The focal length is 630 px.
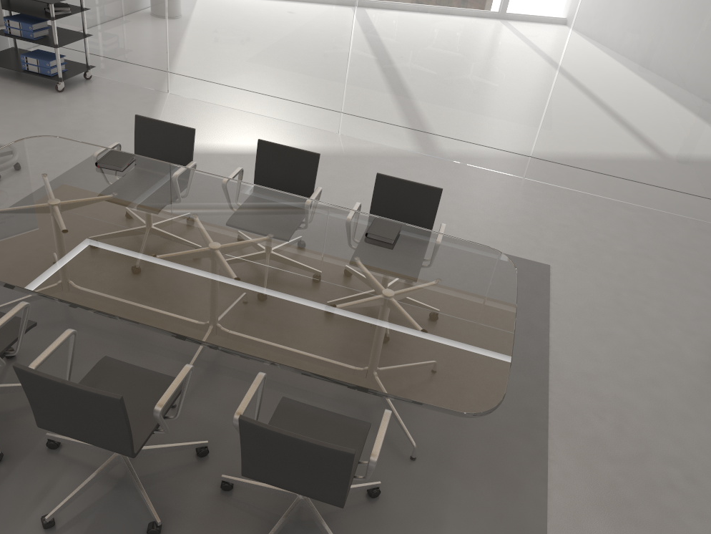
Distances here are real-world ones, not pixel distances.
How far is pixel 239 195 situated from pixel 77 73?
3837 mm

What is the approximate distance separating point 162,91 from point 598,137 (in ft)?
14.4

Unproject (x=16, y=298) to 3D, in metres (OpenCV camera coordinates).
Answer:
(-1.98, 0.18, 3.72)

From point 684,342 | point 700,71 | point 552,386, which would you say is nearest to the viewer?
point 552,386

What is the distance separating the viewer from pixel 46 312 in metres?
3.66

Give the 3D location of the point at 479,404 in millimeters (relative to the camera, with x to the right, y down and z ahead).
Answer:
(492, 546, 2512)

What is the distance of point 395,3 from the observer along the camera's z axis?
5.61 metres

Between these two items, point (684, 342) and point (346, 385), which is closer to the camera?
point (346, 385)

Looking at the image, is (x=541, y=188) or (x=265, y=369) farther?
(x=541, y=188)

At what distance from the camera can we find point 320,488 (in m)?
2.34

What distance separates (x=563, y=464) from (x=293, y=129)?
4.25 metres

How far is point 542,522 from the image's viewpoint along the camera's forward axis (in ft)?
9.69

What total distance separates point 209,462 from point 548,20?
14.7ft

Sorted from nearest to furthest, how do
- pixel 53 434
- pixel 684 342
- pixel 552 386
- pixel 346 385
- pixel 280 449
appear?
pixel 280 449, pixel 346 385, pixel 53 434, pixel 552 386, pixel 684 342

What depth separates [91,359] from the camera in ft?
11.2

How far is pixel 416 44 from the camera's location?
5.74m

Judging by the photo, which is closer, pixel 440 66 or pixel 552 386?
pixel 552 386

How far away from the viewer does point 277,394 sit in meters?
3.38

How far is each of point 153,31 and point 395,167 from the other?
2814mm

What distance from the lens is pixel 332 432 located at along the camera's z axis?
267 centimetres

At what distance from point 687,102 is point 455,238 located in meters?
3.19

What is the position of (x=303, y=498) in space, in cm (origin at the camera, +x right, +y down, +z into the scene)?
(-22, 100, 273)

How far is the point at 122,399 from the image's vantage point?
2207 millimetres
